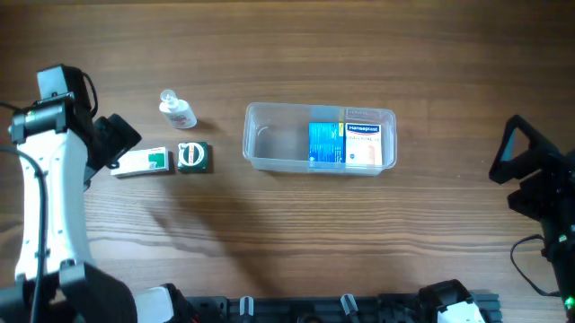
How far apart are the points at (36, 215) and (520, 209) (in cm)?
50.2
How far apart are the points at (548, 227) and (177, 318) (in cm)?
55.8
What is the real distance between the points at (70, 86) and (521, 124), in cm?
58.0
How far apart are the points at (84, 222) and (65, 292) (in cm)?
9.8
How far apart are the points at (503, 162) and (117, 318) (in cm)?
43.0
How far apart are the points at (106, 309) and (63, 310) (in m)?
0.07
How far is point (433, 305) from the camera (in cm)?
67.8
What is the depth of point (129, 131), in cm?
71.3
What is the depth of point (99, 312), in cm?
41.2
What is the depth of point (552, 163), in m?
0.39
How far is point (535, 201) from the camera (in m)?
0.40
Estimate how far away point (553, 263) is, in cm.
37.8
